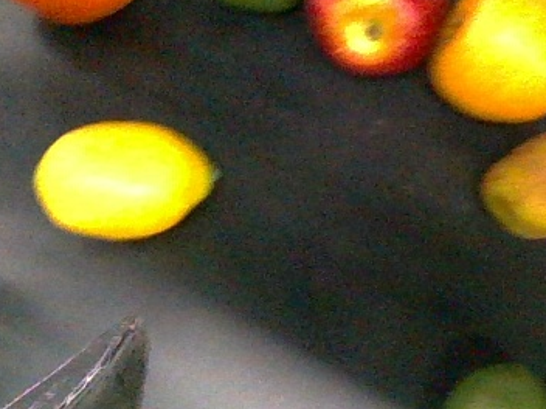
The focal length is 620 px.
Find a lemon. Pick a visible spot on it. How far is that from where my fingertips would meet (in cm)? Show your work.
Where the fingertips would meet: at (407, 341), depth ≈ 10.0 cm
Lemon: at (118, 180), depth ≈ 29.5 cm
Forward = object depth - fingertip depth = 29.5 - 10.0 = 19.5 cm
Right of the fingertips ≈ -12.3 cm
Down from the fingertips ≈ -3.3 cm
Distance = √(forward² + right² + down²) = √(19.5² + (-12.3)² + (-3.3)²) = 23.3 cm
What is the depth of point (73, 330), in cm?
31.0
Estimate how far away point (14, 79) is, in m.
0.369
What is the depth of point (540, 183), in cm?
31.5
